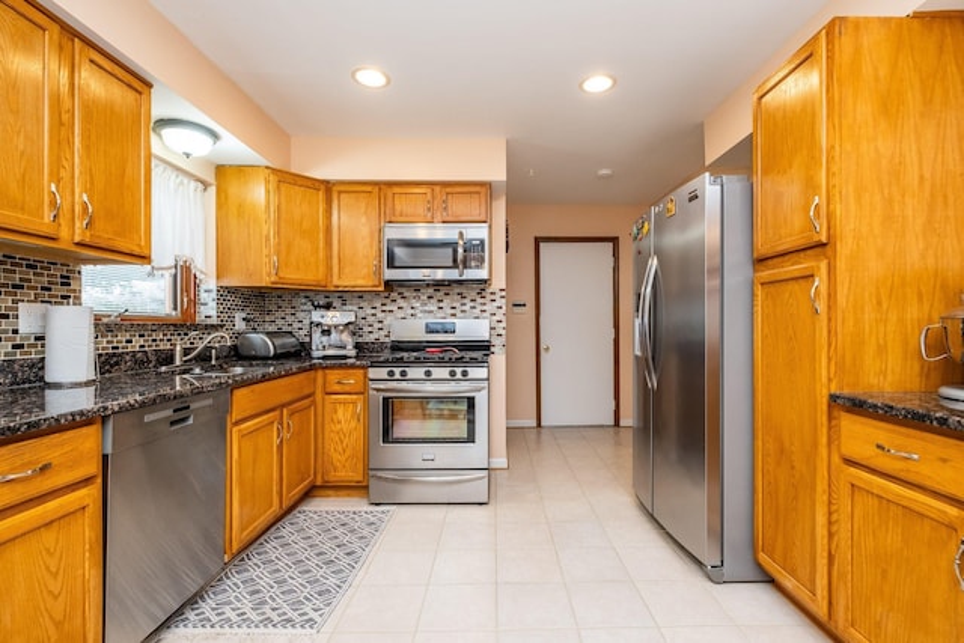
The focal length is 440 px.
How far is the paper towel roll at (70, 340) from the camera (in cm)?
167.4
